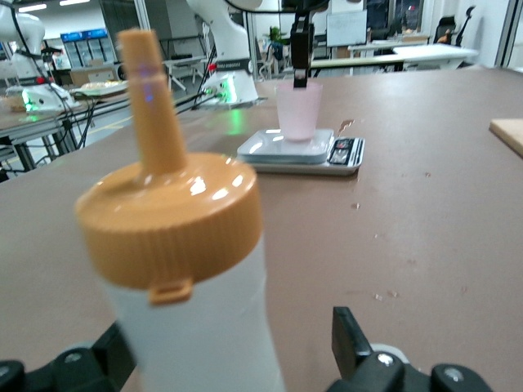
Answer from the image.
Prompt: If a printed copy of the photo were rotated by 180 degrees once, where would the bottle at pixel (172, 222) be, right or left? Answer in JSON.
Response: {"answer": "right"}

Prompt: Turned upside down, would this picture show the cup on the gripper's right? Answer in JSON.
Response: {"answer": "no"}

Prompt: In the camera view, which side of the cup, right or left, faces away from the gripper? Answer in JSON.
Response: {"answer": "right"}

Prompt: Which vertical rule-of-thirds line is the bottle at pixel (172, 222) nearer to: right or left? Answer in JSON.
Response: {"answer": "left"}

